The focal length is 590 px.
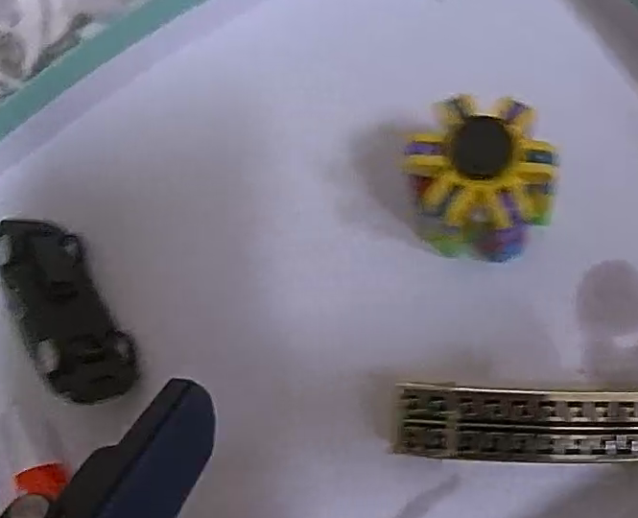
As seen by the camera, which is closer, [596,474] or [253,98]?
[596,474]

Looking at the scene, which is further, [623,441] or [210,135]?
[210,135]

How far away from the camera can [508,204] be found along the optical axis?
137 mm

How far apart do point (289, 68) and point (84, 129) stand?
9.0cm

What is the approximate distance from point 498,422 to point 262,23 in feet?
0.547

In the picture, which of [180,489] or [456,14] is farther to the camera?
[456,14]

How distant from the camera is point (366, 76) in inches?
7.86

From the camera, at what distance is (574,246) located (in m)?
0.167

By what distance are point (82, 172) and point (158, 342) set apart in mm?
78

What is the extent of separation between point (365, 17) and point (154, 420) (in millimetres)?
166

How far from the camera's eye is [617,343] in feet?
0.514

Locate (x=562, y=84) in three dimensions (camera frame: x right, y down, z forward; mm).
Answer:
(81, -59, 181)

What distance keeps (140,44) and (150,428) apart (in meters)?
0.167

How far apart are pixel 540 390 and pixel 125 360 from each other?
0.128 metres

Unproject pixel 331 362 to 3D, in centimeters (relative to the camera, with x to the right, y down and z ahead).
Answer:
(0.3, 3.1, 17.7)

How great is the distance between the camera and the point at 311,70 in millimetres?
206

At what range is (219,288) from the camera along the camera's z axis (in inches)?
7.60

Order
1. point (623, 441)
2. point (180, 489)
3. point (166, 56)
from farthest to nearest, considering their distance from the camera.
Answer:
point (166, 56), point (623, 441), point (180, 489)

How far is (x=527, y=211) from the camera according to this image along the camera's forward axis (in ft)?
0.456

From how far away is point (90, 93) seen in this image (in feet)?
0.727

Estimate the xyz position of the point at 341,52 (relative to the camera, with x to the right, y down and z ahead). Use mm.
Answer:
(6, -74, 205)

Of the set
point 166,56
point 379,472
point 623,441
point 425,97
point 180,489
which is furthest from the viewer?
point 166,56

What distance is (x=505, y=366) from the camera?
16.4 centimetres
